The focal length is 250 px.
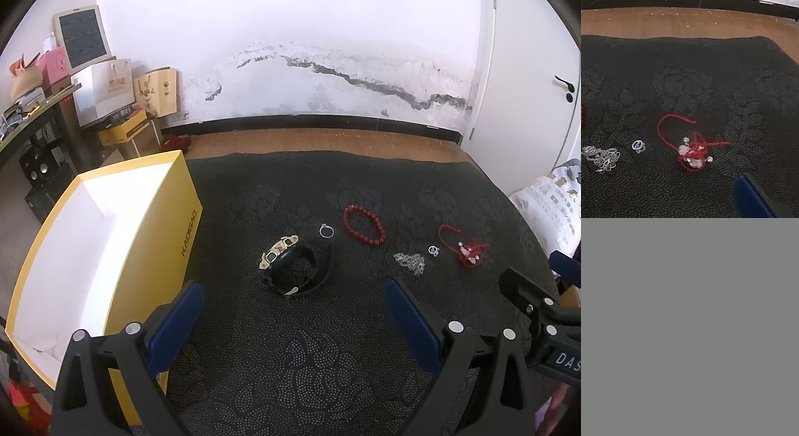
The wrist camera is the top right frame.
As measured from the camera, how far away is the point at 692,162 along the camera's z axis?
25.6 cm

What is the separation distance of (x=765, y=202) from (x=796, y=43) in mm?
1597

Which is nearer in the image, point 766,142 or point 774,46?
point 766,142

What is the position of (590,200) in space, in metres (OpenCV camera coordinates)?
(-0.098, 0.094, 0.219)

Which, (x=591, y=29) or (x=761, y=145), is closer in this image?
(x=761, y=145)

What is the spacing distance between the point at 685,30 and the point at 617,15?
442mm

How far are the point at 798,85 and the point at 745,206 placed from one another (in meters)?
0.352

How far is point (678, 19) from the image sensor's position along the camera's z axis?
1.415 m

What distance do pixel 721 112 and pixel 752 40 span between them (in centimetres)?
22.6

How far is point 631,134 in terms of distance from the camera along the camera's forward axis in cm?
28.3

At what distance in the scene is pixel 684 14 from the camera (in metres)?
1.462

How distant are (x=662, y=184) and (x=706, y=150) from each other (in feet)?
0.202

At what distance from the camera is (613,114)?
0.299 metres

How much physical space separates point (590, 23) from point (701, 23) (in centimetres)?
66.3

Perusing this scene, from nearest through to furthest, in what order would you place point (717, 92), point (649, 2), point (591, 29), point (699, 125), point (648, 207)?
1. point (648, 207)
2. point (699, 125)
3. point (717, 92)
4. point (591, 29)
5. point (649, 2)

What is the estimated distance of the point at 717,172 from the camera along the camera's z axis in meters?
0.266

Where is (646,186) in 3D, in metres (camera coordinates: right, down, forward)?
(-0.043, 0.081, 0.242)

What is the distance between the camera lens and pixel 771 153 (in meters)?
0.294

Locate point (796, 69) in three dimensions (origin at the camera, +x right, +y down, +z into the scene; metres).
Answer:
(0.208, -0.073, 0.432)

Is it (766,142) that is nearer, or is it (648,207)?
(648,207)

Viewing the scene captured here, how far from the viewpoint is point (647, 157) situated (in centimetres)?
26.5

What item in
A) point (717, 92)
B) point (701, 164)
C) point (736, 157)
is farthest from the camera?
point (717, 92)

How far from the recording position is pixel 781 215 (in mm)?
83
